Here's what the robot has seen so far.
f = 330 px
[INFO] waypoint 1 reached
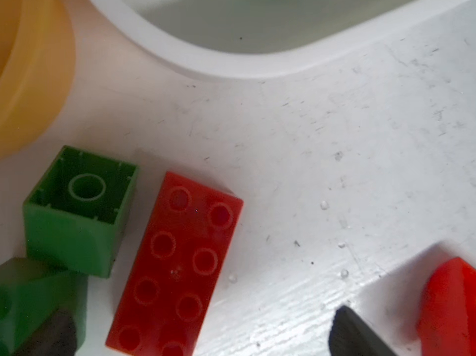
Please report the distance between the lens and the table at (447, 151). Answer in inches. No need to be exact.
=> 7
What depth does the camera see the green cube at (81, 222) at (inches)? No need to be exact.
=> 4
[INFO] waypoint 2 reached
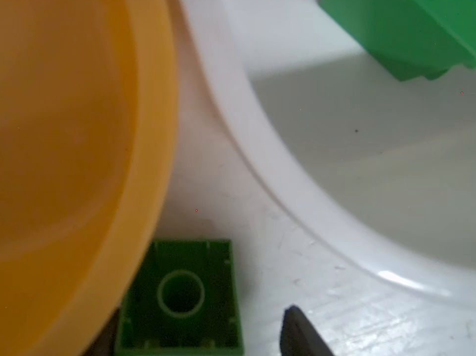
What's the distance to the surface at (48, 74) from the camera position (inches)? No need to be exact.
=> 4
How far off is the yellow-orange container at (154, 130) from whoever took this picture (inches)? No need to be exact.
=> 2
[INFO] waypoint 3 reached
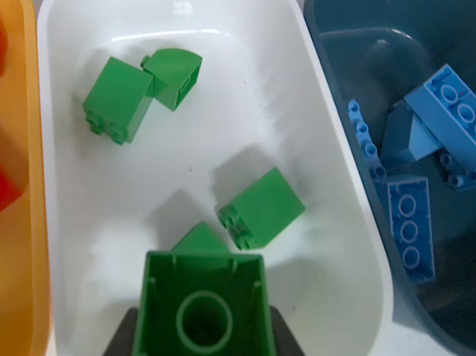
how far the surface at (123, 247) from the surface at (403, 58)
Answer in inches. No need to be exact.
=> 11
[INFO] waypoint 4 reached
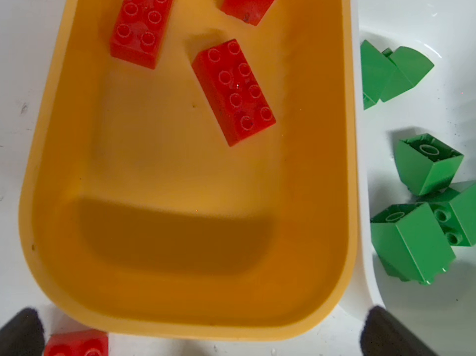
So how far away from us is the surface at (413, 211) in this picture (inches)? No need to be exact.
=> 10
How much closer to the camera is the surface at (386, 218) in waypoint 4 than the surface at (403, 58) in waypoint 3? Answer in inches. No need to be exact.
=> 2
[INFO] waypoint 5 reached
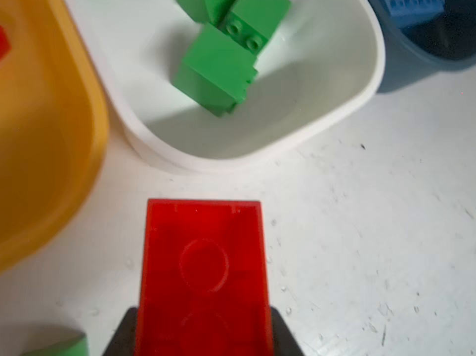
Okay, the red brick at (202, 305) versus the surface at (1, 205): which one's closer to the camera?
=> red brick at (202, 305)
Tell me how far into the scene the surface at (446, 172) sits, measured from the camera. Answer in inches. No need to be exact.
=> 11
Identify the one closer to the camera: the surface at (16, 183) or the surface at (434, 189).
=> surface at (16, 183)
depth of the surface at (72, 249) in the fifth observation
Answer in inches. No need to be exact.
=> 7
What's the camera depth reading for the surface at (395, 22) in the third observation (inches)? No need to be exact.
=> 12
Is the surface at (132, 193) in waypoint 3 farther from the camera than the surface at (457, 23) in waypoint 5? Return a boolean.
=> false
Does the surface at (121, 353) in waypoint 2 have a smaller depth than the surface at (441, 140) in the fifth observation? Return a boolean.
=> true
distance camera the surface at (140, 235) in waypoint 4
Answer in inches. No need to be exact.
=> 8
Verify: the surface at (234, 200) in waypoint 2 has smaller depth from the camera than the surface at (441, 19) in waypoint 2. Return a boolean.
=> false
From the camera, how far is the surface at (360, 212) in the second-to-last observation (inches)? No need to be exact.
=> 7
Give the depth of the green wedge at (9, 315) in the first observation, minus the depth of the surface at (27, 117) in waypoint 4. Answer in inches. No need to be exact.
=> -3
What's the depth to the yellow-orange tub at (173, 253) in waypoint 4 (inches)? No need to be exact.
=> 8
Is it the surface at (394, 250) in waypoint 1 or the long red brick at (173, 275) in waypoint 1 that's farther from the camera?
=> surface at (394, 250) in waypoint 1
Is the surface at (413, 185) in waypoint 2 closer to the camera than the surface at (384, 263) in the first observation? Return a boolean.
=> true
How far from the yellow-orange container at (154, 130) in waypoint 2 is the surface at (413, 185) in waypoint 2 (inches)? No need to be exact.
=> 4
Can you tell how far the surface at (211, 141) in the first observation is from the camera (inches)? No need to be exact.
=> 6
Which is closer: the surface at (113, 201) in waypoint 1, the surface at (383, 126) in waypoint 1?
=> surface at (113, 201) in waypoint 1
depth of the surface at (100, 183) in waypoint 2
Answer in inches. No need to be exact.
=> 4
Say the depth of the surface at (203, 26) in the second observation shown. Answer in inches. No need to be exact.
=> 2
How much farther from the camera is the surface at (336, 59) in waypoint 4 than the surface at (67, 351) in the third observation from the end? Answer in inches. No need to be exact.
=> 3
